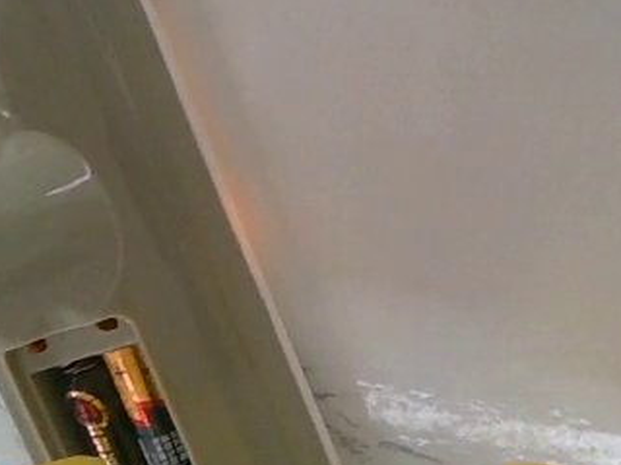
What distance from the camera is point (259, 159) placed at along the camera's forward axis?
11.8cm

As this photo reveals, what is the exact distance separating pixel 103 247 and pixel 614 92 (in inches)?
2.84

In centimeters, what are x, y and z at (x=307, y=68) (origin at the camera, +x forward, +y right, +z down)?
(11.2, 0.0, -2.4)

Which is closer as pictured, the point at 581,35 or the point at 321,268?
the point at 581,35

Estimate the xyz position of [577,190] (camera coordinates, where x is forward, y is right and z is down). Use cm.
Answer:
(10.6, 3.7, -0.6)

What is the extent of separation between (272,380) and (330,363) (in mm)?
14

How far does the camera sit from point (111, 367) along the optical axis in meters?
0.11

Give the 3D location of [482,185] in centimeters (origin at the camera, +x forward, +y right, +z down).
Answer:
(10.9, 2.4, -0.7)

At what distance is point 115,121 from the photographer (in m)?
0.10

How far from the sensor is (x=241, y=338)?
0.363 ft

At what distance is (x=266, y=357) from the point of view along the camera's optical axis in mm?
113

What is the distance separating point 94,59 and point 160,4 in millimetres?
19

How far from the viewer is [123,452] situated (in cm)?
11.7

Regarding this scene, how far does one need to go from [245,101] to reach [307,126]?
11 mm

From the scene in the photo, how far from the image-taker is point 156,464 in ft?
0.37

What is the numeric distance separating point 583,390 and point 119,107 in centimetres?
7.8

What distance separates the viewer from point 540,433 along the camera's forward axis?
11.7 centimetres

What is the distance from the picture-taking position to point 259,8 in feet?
0.37

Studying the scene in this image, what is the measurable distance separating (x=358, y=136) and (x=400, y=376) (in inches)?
1.52
